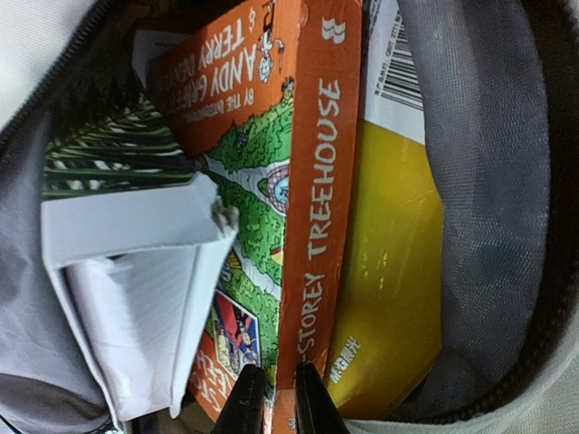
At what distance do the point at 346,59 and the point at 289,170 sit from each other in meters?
0.032

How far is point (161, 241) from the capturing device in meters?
0.068

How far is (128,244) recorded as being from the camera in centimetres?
6.5

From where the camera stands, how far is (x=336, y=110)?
72 millimetres

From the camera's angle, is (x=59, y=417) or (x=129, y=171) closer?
(x=129, y=171)

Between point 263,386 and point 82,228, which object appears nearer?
point 82,228

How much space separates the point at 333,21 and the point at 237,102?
33 millimetres

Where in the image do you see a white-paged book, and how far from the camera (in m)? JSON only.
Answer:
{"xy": [136, 244], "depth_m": 0.065}

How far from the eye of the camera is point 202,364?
127mm

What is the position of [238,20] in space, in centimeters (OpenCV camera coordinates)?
(-1.2, -5.5, 7.4)

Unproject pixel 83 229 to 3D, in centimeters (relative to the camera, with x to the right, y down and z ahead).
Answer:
(-4.6, 0.3, 6.2)

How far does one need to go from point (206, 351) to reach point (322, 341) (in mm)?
55

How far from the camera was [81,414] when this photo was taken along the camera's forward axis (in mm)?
149

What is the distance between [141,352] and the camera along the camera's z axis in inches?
3.59

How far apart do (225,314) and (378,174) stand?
0.067 meters

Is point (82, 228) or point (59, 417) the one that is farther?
point (59, 417)

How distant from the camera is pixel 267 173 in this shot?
74mm

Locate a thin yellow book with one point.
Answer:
[389, 271]

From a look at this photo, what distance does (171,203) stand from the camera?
0.073m
